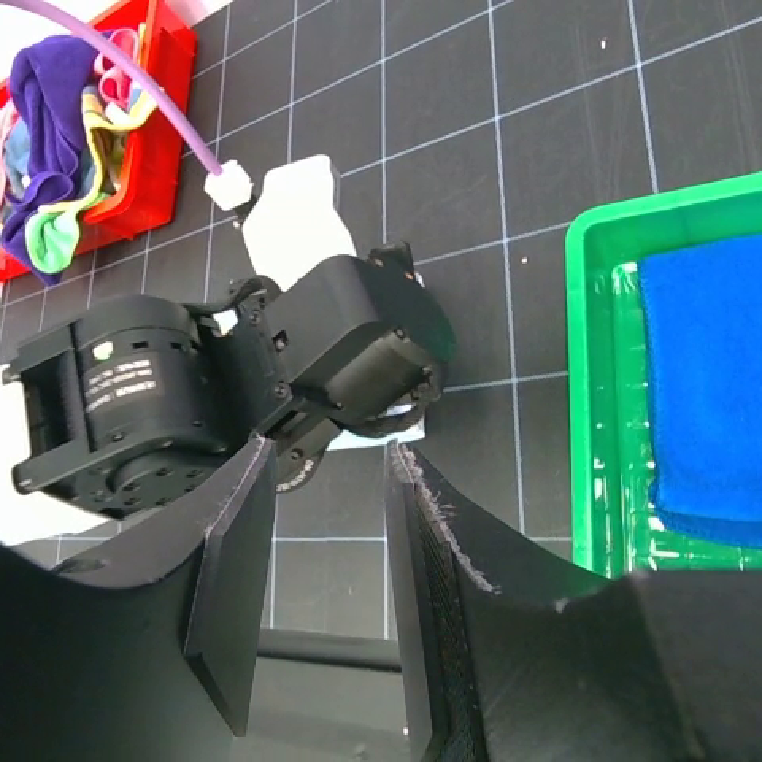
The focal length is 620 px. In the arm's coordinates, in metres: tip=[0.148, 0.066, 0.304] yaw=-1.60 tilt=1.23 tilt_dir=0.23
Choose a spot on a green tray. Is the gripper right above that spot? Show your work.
Green tray: pixel (619, 538)
Spot straight below the gripper: (584, 513)
Gap right in the image ≈ 0.007 m
Gap up in the image ≈ -0.013 m
Image right, in the arm's axes = (cos(yaw), sin(yaw)) = (cos(-1.60), sin(-1.60)) = (-0.029, -1.000)
Image up, in the arm's axes = (-sin(yaw), cos(yaw)) = (1.000, -0.029)
Move = gap right · image right + gap up · image up = 0.007 · (-0.029, -1.000) + (-0.013) · (1.000, -0.029) = (-0.013, -0.007) m
Target = tip + move = (0.148, 0.066) + (-0.013, -0.007) = (0.135, 0.059) m
Length of the move = √((-0.013)² + (-0.007)²) = 0.015 m
Lined up (within 0.02 m)? 0.015 < 0.02, so yes
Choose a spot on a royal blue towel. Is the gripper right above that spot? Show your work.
Royal blue towel: pixel (743, 313)
Spot straight below the gripper: (584, 513)
Gap right in the image ≈ 0.088 m
Gap up in the image ≈ 0.109 m
Image right, in the arm's axes = (cos(yaw), sin(yaw)) = (cos(-1.60), sin(-1.60)) = (-0.029, -1.000)
Image up, in the arm's axes = (-sin(yaw), cos(yaw)) = (1.000, -0.029)
Move = gap right · image right + gap up · image up = 0.088 · (-0.029, -1.000) + 0.109 · (1.000, -0.029) = (0.106, -0.091) m
Target = tip + move = (0.148, 0.066) + (0.106, -0.091) = (0.254, -0.025) m
Length of the move = √(0.106² + (-0.091)²) = 0.140 m
Lined up (within 0.02 m)? 0.140 ≥ 0.02, so no
